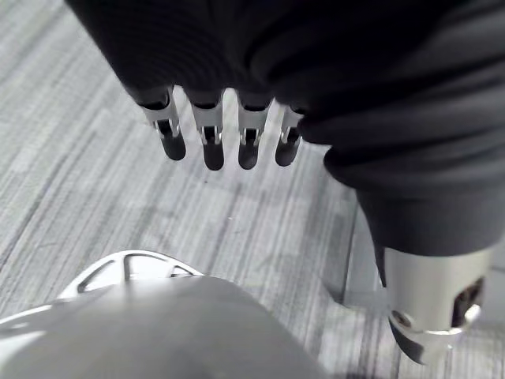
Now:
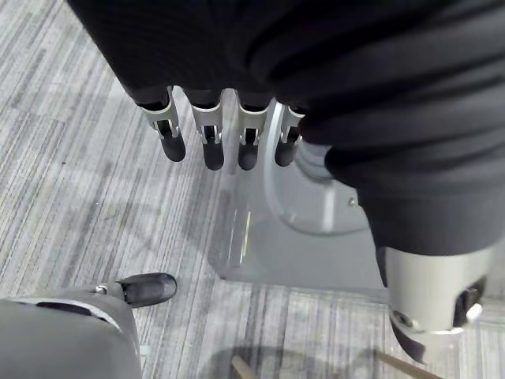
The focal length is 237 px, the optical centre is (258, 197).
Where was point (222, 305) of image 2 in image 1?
[336, 328]
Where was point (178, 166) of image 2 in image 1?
[297, 189]
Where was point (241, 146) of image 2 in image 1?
on the gripper
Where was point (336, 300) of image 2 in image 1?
hidden
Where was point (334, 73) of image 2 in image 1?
on the gripper
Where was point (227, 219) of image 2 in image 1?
[339, 243]
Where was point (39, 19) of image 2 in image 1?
hidden
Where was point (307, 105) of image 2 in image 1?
on the gripper
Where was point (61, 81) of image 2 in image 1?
hidden
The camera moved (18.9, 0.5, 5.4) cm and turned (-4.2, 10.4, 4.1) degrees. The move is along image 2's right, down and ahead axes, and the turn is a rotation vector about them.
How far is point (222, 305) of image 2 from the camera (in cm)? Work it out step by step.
In image 1: (336, 328)
Lens distortion: small
With the camera's turn undone = (336, 328) rotated by (4.2, -10.4, -4.1) degrees = (296, 297)
Disparity in x = 296 − 222 = 74 px
Pixels from centre = 296 − 258 = 38 px
Depth = (focal length × move right − pixels from centre × move ahead) / disparity = (237 × 18.9 − 38 × 5.4) / 74 = (4479.3 − 205.2) / 74 = 4274.1 / 74 = 57.8 cm
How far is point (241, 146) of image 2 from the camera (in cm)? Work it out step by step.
In image 1: it moves with the camera, so can't triangulate
Estimated depth ≈ 15.7 cm
